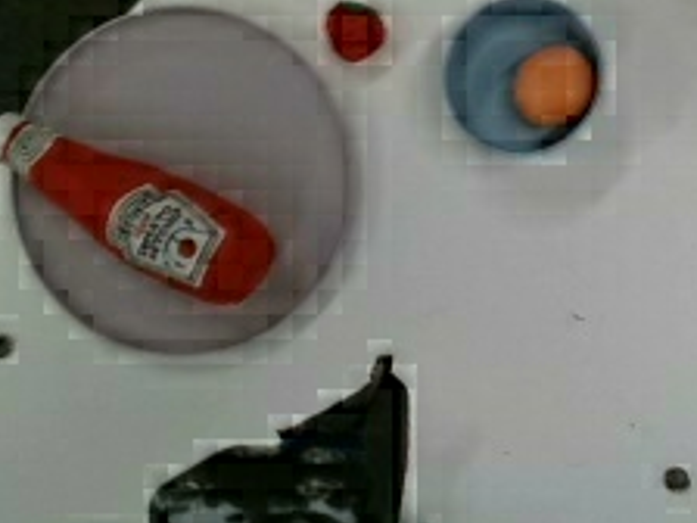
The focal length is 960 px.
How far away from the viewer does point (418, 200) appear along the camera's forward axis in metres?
0.630

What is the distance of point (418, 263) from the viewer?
0.630 meters

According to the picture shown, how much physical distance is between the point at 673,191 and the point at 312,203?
24.5 centimetres

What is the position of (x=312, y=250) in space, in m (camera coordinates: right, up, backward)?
(-0.024, 0.008, -0.664)

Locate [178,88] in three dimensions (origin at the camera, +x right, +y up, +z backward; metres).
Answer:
(-0.115, 0.118, -0.669)

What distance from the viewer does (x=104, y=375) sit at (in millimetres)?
705

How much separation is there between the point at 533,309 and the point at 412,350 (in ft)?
0.278

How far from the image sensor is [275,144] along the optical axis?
2.181 ft

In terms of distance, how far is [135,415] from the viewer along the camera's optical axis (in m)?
0.706

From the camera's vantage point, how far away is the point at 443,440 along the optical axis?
63.6cm

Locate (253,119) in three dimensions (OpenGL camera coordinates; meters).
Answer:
(-0.065, 0.098, -0.672)

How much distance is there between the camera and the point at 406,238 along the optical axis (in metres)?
0.630

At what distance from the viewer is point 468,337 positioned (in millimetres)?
632

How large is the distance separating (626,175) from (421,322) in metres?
0.168

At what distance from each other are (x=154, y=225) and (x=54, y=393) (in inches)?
6.44

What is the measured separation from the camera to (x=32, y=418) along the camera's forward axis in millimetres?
706

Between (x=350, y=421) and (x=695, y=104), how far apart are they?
560 millimetres

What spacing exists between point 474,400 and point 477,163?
0.157 meters
